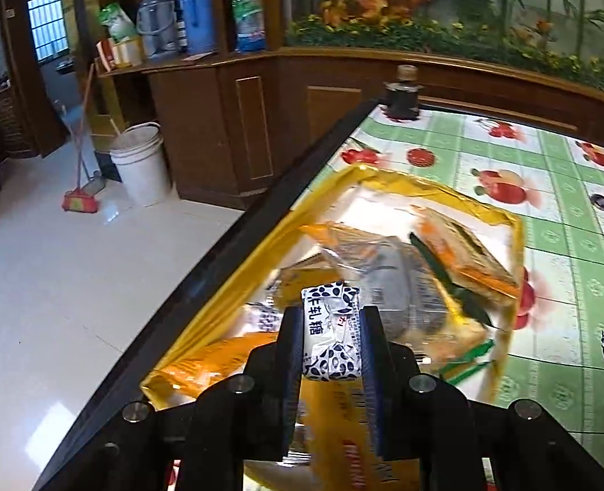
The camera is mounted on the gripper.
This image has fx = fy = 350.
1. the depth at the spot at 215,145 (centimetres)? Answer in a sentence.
The spot at 215,145 lies at roughly 151.0 centimetres from the camera.
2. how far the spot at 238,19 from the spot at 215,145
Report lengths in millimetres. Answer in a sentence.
The real-world distance between the spot at 238,19 and the spot at 215,145 is approximately 575 millimetres.
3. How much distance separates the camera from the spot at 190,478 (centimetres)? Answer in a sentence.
The spot at 190,478 has a depth from the camera of 5.3 centimetres.
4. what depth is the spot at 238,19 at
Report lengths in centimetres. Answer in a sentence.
The spot at 238,19 lies at roughly 123.8 centimetres from the camera.
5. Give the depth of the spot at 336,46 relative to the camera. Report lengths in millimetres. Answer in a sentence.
The spot at 336,46 appears at a camera distance of 1201 millimetres.
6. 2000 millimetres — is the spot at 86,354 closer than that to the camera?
yes
